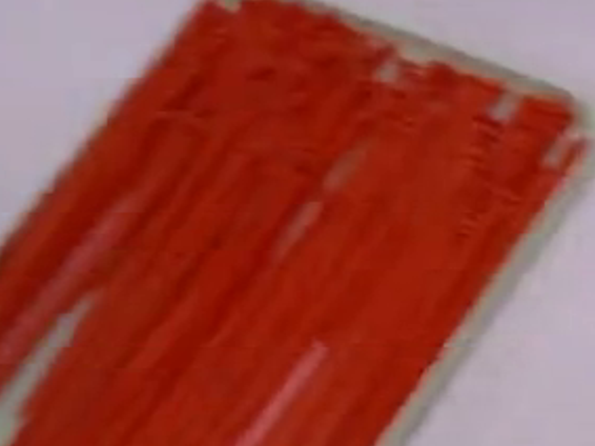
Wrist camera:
The estimated depth of the point at (202,308) from the camera is 41.7 cm.
The point at (497,213) appears at a camera distance of 38.7 cm.
The distance from the camera to the point at (133,158) minus the distance to the point at (493,236) comes out to 10.0 cm.
Seen from the camera, the point at (427,343) lies at a depth of 36.7 cm.
The distance from the camera to the point at (308,306) is 39.8 cm.
The actual distance between the point at (493,236) and the point at (497,213) is close to 1.2 cm.
The depth of the point at (141,341) is 42.0 cm.
